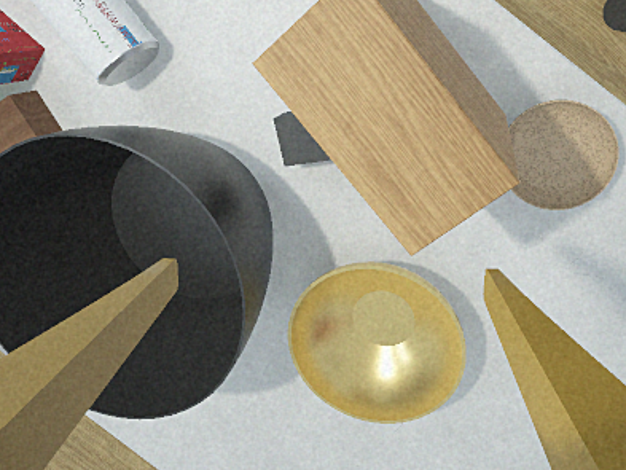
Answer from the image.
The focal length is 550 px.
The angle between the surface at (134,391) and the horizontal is 84 degrees.
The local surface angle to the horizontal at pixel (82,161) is 73 degrees.
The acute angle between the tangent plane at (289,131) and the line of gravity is 90 degrees.
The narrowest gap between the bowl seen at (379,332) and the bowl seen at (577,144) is 11 centimetres.
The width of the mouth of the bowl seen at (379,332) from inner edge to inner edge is 17 centimetres.
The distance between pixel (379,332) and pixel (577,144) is 28 centimetres.
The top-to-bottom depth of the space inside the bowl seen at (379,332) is 5 centimetres.
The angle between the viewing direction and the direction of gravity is 28 degrees.
